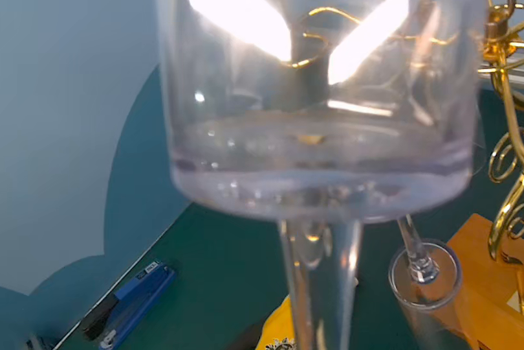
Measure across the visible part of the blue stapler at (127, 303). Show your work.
Real size ≈ 15.7 cm
Opposite edges: (95, 342), (162, 262)
Apparent size = √((162 − 95)² + (342 − 262)²) = 104 px
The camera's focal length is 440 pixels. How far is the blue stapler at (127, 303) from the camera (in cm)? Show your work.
Depth = focal length × real size ÷ apparent size = 440 × 15.7 ÷ 104 = 66.4 cm
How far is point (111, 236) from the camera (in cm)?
79.8
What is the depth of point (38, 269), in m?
0.733
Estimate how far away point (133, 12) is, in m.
0.706
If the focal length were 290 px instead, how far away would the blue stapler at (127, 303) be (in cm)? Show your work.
Depth = focal length × real size ÷ apparent size = 290 × 15.7 ÷ 104 = 43.8 cm
